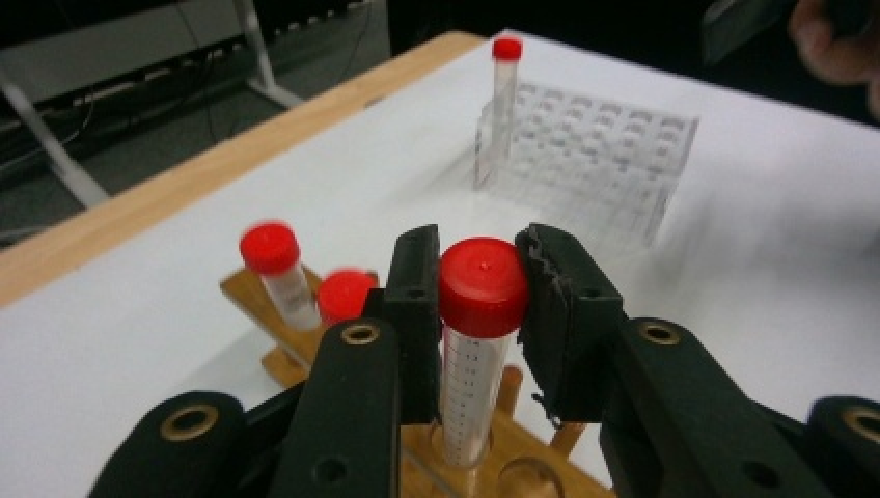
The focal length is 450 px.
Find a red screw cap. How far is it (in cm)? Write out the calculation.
Location: (484, 287)
Endpoints: (483, 237), (483, 337)
Apparent size = 337 - 237 = 100 px
Real size ~ 2.0 cm
Distance from the camera = focal length * real size / apparent size = 450 * 2.0 / 100 = 9.0 cm
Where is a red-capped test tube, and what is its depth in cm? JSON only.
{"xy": [266, 245], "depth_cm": 16.9}
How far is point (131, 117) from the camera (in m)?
1.728
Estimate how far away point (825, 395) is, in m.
0.264
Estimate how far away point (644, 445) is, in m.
0.066
